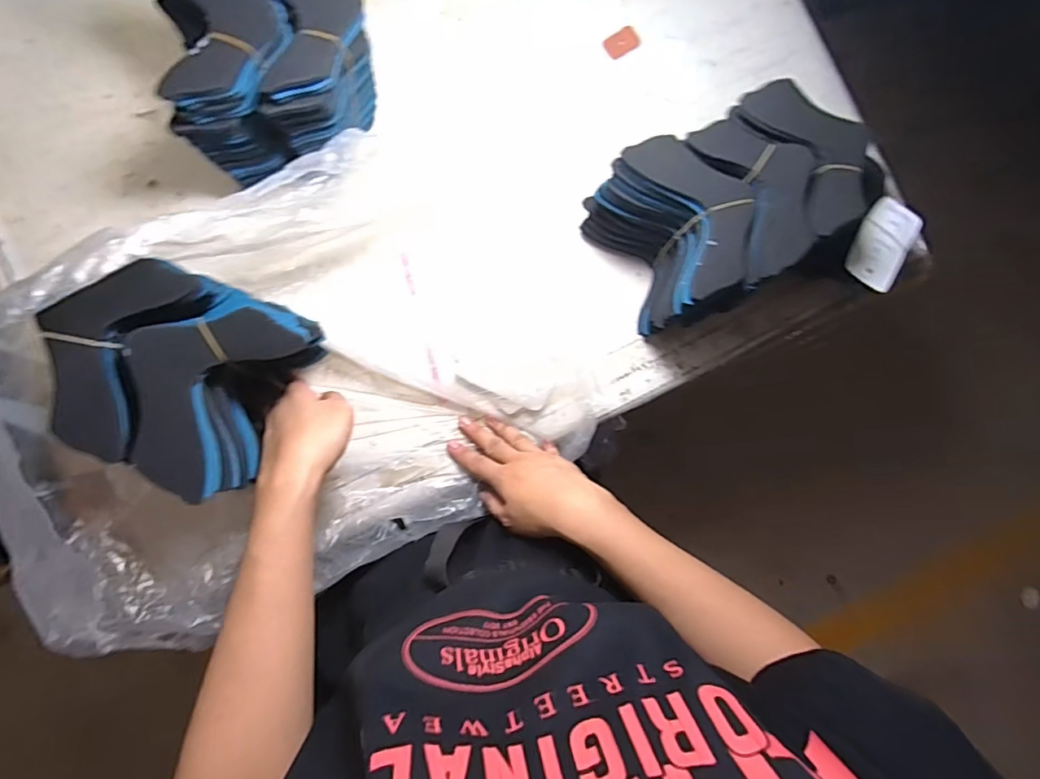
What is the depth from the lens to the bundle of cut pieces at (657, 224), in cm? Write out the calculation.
Edges: (630, 146), (717, 297)
True size across the line of sight: about 18.2 cm
Size in the image = sqrt((717 - 630)^2 + (297 - 146)^2) = 174 px
Focal length: about 520 px
Distance = focal length * true size / size in the image = 520 * 18.2 / 174 = 54.4 cm
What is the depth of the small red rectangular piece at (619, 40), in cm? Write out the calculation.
Edges: (606, 53), (637, 33)
True size across the line of sight: about 4.6 cm
Size in the image = sqrt((637 - 606)^2 + (53 - 33)^2) = 37 px
Distance = focal length * true size / size in the image = 520 * 4.6 / 37 = 64.6 cm
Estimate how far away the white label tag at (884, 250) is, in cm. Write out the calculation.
Edges: (904, 204), (860, 282)
True size across the line of sight: about 9.8 cm
Size in the image = sqrt((904 - 860)^2 + (282 - 204)^2) = 90 px
Distance = focal length * true size / size in the image = 520 * 9.8 / 90 = 56.6 cm
